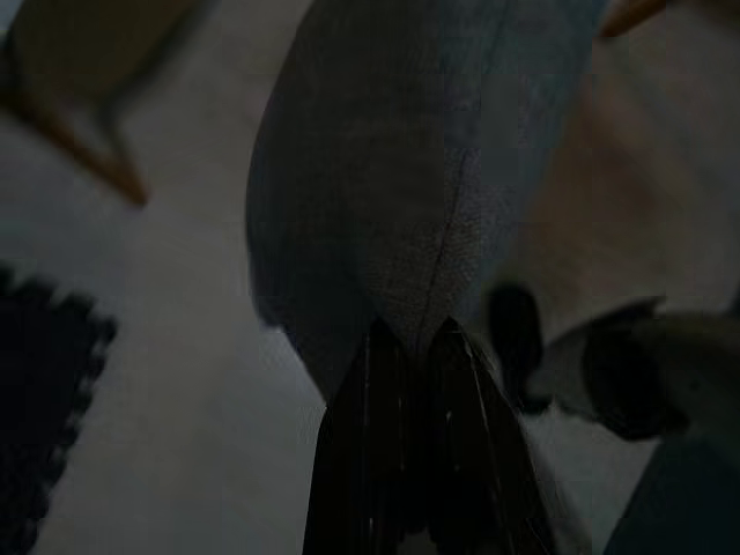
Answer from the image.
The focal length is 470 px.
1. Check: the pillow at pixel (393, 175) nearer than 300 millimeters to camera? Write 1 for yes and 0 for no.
1
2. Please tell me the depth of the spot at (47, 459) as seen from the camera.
Approx. 585 millimeters.
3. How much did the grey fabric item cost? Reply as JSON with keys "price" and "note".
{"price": null, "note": "can't tell the price from a photo"}
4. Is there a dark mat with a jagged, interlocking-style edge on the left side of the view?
Yes, at the left edge.
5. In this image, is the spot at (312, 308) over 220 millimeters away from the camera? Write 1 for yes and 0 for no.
0
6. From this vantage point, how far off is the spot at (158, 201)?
Approx. 593 millimeters.
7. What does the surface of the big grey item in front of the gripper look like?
It's a woven fabric with a visible weave and a seam line running down toward the gripper tips.
